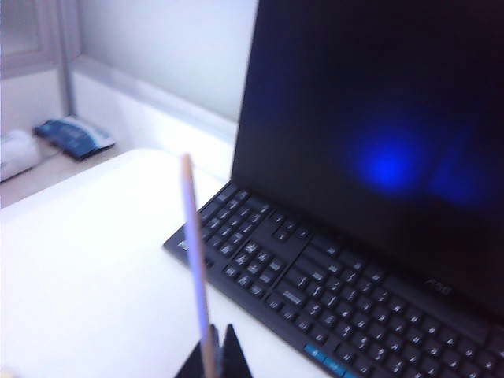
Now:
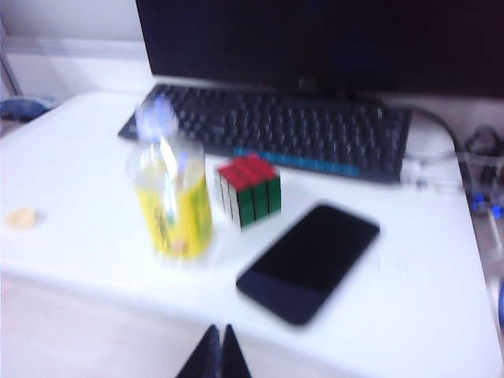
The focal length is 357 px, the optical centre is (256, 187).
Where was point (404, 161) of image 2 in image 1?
out of view
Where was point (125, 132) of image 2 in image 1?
[173, 246]
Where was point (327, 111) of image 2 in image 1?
[450, 329]
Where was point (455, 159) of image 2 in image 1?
out of view
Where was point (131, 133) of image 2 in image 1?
[181, 249]
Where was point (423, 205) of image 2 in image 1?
out of view
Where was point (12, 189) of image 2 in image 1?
[8, 305]
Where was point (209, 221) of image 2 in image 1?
out of view
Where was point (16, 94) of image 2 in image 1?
[69, 114]
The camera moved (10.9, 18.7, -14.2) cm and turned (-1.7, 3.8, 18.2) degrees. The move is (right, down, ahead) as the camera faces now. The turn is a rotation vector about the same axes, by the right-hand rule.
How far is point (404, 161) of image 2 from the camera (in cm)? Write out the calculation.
Match in image 1: out of view, so can't triangulate
Depth by eye: about 49.2 cm
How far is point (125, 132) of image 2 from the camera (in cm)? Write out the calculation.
Match in image 1: (173, 246)
Lens distortion: small
Without the rotation = (173, 246) rotated by (1.7, -3.8, -18.2) degrees = (170, 263)
Parallax in y = 263 - 132 = 131 px
Pixels from centre = 263 - 187 = 76 px
Depth = (focal length * move down - pixels from centre * move ahead) / parallax = (357 * 18.7 - 76 * (-14.2)) / 131 = (6675.9 - (-1079.2)) / 131 = 7755.1 / 131 = 59.2 cm
